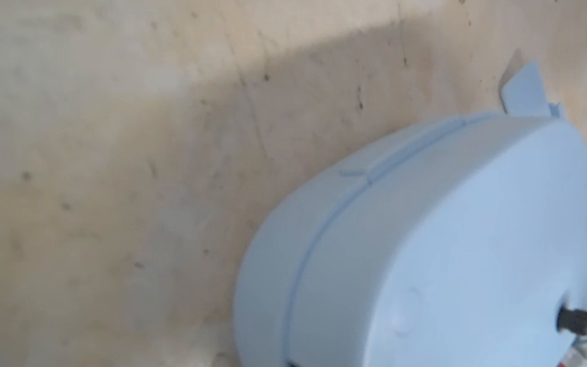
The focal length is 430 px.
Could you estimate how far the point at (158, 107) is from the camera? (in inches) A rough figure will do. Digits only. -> 3
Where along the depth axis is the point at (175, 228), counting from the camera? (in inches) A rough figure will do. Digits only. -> 3
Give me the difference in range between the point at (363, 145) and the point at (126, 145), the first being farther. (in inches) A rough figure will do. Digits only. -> 1
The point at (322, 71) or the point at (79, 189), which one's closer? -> point at (79, 189)
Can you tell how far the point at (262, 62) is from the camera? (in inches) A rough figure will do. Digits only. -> 3
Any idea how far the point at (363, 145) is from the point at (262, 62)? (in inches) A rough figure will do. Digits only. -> 1
